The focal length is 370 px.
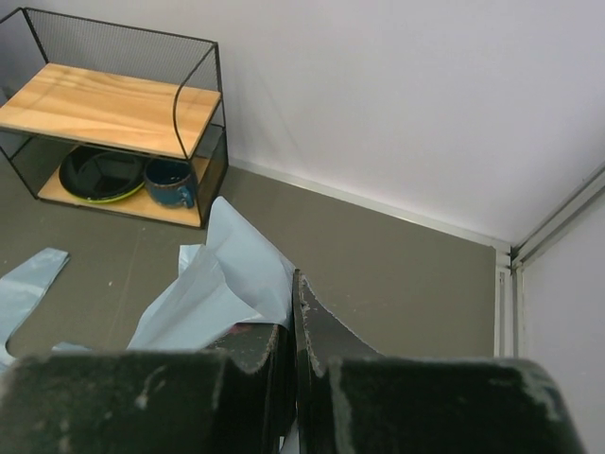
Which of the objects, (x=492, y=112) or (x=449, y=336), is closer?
(x=492, y=112)

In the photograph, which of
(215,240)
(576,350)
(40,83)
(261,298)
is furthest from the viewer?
(40,83)

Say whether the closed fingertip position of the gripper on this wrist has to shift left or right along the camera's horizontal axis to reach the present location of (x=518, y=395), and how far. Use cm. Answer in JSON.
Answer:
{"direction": "right", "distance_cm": 2.2}

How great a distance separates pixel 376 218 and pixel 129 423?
68.1cm

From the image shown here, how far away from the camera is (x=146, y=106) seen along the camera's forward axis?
551 millimetres

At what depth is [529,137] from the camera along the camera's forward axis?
1.760 feet

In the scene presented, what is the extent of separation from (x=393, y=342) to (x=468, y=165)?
31.0 cm

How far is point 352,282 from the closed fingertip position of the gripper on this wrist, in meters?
0.47

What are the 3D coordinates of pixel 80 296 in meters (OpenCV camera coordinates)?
(-0.330, 0.099, 0.546)

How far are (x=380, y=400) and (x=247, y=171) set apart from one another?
2.353 ft

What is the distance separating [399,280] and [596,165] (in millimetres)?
332

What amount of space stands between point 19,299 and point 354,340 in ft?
2.04

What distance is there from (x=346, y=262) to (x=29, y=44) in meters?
0.64

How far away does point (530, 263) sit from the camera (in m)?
0.67

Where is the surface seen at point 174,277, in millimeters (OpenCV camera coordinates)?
(-201, 74, 580)

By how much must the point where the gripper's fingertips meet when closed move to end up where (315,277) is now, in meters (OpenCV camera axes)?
(0.025, 0.057, 0.456)

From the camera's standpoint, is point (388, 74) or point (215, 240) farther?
point (388, 74)

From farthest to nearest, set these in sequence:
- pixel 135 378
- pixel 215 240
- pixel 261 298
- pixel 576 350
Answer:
1. pixel 576 350
2. pixel 215 240
3. pixel 261 298
4. pixel 135 378

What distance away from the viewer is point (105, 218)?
63.0 cm

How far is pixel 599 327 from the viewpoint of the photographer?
1.529 ft

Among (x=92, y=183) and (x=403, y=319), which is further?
(x=92, y=183)

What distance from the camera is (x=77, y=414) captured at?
0.098ft

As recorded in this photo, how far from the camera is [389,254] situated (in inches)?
25.46

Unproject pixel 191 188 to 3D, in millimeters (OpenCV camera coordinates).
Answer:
(-180, -67, 602)

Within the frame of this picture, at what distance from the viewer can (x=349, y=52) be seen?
0.53 metres

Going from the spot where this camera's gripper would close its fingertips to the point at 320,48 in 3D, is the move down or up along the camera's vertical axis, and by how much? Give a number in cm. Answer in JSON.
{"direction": "up", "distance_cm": 28.3}

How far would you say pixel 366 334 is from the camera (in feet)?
1.83
